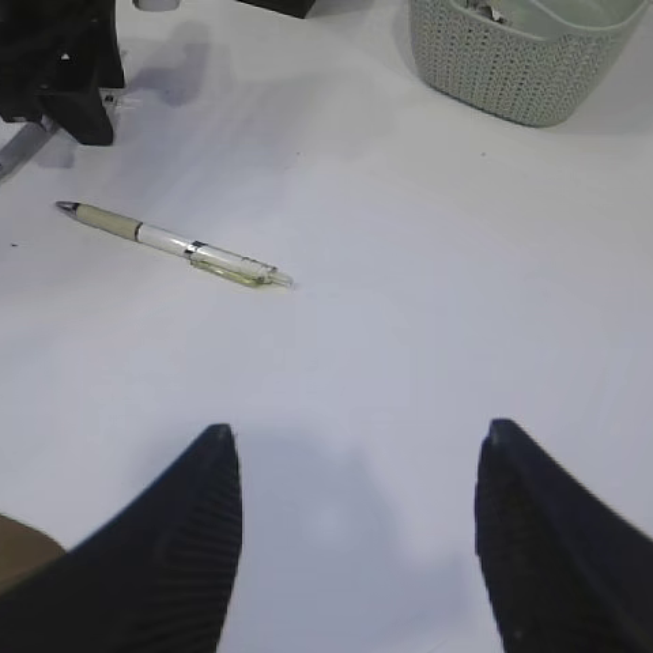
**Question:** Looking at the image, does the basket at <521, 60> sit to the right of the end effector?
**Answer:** Yes.

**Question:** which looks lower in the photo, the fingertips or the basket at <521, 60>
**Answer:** The fingertips.

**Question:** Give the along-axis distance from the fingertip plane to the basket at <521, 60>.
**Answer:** About 35.4 cm.

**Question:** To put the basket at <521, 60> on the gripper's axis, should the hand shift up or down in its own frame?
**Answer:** Up.

